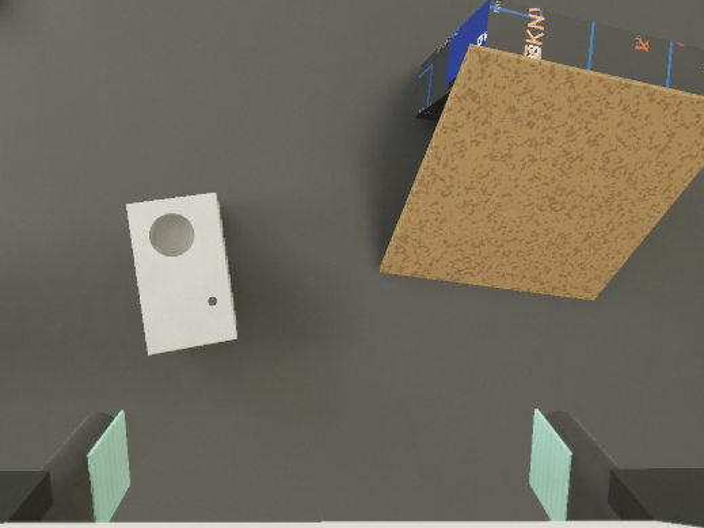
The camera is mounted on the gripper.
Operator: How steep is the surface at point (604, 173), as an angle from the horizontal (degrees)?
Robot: 42
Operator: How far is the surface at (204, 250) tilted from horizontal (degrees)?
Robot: 0
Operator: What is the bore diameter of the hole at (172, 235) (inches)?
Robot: 0.8
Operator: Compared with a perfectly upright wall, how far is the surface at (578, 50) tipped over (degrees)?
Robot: 90
